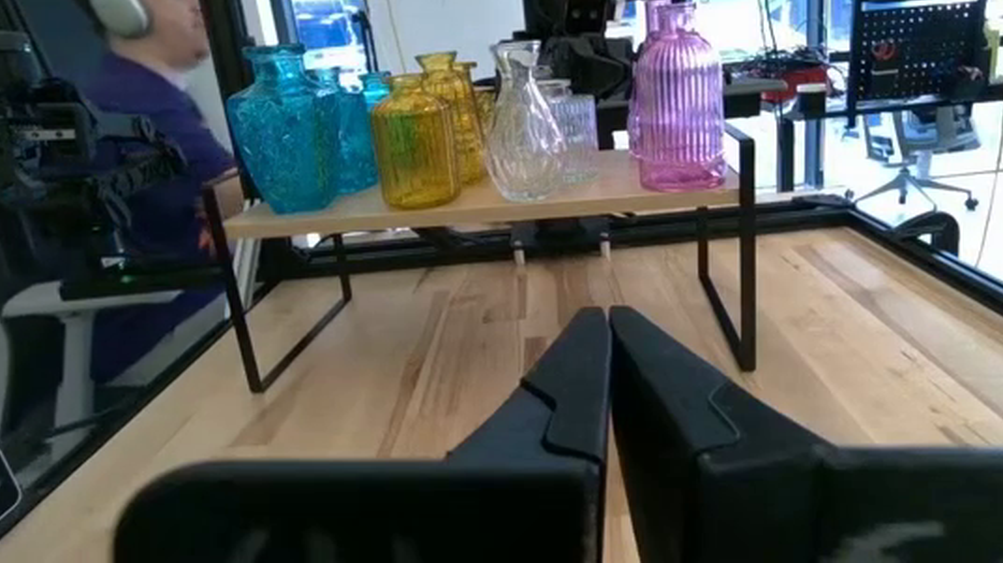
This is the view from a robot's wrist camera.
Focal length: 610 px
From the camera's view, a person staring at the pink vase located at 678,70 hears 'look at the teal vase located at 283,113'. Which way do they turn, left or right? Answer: Left
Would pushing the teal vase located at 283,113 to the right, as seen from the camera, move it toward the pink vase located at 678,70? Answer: Yes
